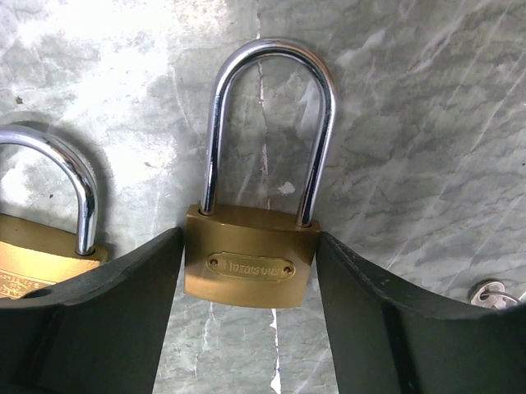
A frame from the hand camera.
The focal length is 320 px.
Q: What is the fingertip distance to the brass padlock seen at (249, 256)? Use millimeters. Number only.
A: 14
